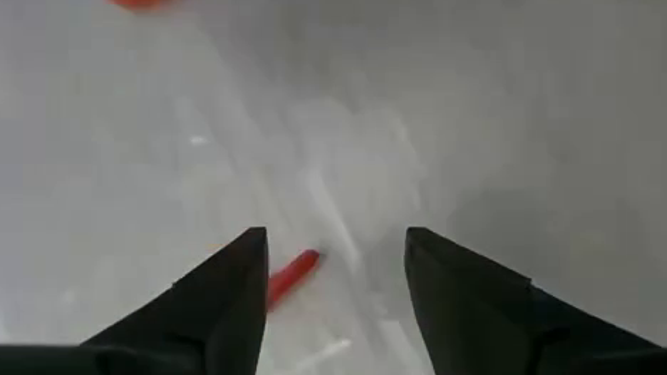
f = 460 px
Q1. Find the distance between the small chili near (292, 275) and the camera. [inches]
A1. 7.5 in.

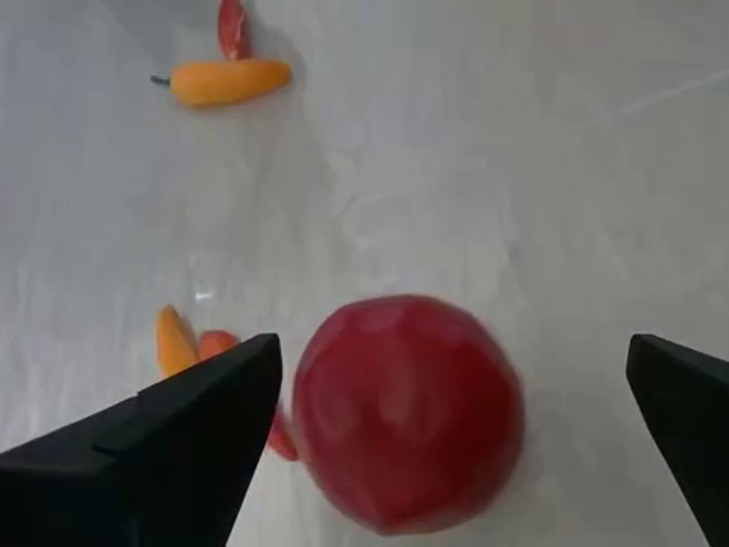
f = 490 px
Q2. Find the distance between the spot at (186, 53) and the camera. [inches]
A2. 10.2 in.

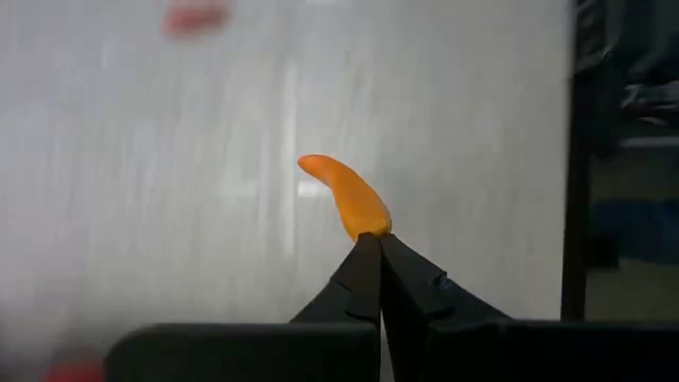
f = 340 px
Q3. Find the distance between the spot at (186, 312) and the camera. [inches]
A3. 11.5 in.

